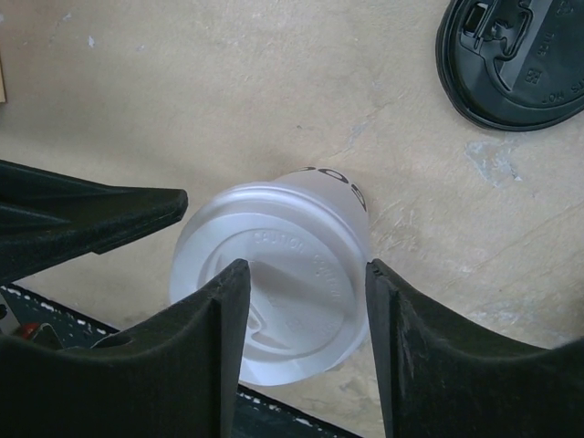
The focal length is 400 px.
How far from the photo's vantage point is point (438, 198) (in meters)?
0.243

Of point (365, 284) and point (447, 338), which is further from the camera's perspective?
point (365, 284)

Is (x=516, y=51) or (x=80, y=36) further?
(x=80, y=36)

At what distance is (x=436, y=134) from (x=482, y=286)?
0.344 feet

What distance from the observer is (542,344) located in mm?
256

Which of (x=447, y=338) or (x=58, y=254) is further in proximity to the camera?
(x=58, y=254)

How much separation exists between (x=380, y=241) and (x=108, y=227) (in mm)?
180

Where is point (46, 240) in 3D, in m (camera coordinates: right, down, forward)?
(-0.071, 0.006, 0.118)

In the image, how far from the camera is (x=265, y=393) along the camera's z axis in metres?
0.338

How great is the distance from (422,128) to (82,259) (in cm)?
29.1

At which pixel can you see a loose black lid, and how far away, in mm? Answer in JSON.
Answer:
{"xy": [537, 55], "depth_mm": 187}

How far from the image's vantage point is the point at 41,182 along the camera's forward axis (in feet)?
0.480

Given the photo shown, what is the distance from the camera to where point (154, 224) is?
136mm

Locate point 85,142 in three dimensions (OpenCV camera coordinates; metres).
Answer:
(-0.153, -0.056, 0.300)

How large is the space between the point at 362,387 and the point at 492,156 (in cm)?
19.8

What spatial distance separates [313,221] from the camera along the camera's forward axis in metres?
0.147

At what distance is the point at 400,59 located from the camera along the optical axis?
22.4 cm

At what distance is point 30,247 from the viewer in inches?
4.55
